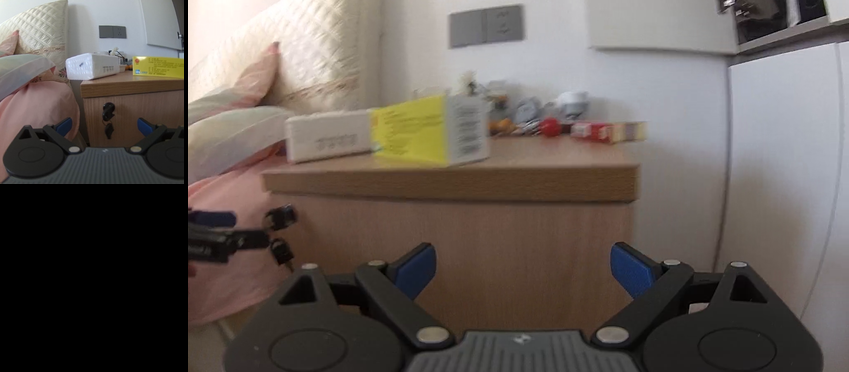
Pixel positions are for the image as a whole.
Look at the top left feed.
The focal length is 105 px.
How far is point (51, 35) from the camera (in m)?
0.396
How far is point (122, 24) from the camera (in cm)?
55.6
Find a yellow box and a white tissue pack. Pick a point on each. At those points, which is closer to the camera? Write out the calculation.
Yellow box: pixel (161, 67), depth ≈ 23.3 cm
White tissue pack: pixel (91, 65), depth ≈ 20.8 cm
Depths: 20.8 < 23.3
Closer to the camera: white tissue pack
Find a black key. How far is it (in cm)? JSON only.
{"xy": [108, 111], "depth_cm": 17.4}
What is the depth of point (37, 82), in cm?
28.3
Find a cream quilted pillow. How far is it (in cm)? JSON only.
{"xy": [40, 31], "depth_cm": 37.3}
